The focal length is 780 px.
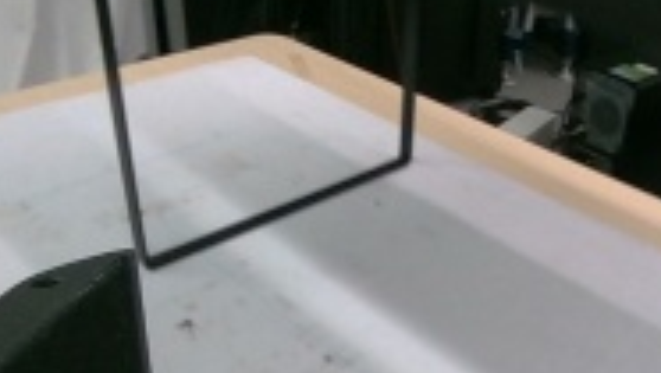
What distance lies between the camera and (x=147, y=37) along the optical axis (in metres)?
2.052

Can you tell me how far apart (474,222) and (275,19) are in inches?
73.31

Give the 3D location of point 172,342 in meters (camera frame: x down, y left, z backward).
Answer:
(0.076, 0.075, -0.386)

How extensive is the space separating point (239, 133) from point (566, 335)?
0.301m

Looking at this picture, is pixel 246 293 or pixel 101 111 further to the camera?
pixel 101 111

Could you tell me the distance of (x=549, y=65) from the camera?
2.630 metres

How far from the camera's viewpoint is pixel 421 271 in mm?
433

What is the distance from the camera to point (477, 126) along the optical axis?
62.0cm

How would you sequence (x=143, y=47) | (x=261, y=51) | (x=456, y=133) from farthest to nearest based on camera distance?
(x=143, y=47) > (x=261, y=51) > (x=456, y=133)

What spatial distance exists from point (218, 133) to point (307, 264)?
18.1cm

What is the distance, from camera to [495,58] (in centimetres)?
229.4

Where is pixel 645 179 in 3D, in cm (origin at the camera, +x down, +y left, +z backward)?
(-1.8, -72.9, -171.4)

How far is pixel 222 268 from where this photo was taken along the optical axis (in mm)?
439

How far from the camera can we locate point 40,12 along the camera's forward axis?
1.787 m

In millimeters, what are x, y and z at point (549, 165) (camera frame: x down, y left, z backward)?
(-16, -165, -568)

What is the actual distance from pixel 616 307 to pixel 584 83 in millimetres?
1353

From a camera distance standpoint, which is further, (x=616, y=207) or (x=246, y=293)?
(x=616, y=207)

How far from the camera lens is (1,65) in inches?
69.04

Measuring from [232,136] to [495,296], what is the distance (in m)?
0.254

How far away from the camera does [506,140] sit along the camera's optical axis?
1.968ft

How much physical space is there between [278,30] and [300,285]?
1.917 metres

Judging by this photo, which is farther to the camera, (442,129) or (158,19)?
(158,19)

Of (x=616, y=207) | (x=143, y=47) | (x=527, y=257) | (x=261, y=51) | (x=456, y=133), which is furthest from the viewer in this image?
(x=143, y=47)
